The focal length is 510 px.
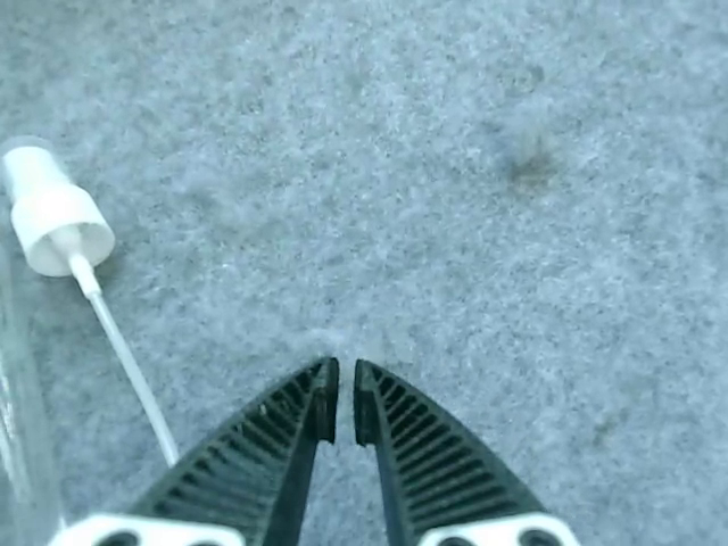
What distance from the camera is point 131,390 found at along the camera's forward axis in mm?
144

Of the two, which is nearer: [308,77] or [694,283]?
[694,283]

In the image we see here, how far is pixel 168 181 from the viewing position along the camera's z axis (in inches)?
6.53

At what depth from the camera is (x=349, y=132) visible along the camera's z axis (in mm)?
170

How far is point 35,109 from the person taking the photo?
0.583ft

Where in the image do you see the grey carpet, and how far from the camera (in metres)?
(512,171), 0.162 metres

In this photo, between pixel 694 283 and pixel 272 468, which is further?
pixel 694 283

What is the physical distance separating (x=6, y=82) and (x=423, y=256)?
0.532 ft

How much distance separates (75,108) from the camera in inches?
6.97

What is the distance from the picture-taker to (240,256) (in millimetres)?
156

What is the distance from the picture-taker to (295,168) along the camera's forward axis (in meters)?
0.166

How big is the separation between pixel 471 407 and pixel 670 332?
0.060 metres

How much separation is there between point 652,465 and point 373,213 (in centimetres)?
10.3

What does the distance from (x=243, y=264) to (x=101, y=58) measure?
9.9 centimetres

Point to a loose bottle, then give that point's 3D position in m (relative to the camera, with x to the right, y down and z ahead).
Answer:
(17, 431), at (-0.099, 0.044, 0.141)

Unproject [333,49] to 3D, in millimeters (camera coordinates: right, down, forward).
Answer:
(-15, -79, 181)

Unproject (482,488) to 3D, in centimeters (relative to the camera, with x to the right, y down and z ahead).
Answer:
(1.7, 3.4, 8.2)

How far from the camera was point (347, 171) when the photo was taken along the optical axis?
0.165 m

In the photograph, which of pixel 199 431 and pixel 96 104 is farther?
pixel 96 104
